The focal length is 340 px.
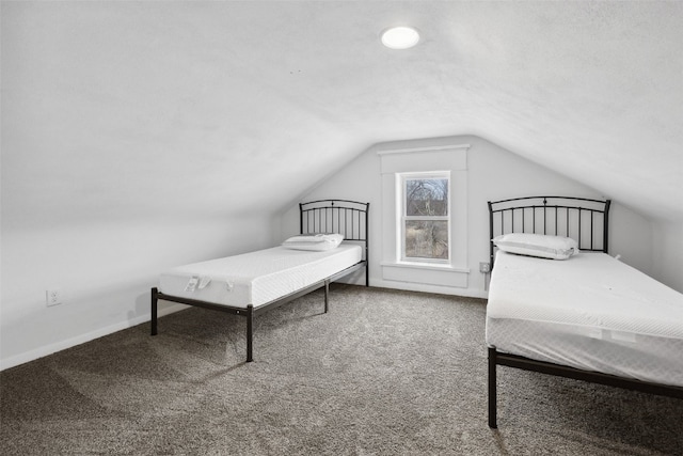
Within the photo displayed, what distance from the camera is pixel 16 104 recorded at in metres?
1.58

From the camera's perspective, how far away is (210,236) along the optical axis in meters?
3.94

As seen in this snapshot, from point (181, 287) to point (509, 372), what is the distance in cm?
244

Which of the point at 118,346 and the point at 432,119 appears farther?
the point at 432,119

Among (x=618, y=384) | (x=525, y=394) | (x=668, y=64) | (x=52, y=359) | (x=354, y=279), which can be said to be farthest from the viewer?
(x=354, y=279)

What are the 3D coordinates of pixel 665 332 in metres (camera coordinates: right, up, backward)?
(1.31, -0.42, -1.39)

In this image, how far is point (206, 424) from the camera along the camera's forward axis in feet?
5.57

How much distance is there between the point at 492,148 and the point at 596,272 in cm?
187

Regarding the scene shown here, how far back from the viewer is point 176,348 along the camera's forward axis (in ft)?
8.54

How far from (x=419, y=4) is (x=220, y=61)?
108 centimetres

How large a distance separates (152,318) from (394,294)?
2.57m

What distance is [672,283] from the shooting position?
2832 millimetres

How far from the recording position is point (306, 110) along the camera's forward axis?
107 inches

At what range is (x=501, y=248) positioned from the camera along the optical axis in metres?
3.32

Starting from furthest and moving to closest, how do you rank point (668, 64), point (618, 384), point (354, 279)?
point (354, 279), point (618, 384), point (668, 64)

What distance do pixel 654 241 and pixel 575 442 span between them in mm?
2639

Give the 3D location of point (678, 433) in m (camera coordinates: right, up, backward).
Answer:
(1.56, -0.95, -1.59)

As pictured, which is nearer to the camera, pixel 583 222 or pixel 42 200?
pixel 42 200

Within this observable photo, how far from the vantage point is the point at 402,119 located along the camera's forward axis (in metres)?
3.20

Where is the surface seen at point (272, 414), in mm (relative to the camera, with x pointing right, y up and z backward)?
(-357, -970, -1778)

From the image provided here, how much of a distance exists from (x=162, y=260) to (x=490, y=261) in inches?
138

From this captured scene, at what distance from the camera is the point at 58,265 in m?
2.61
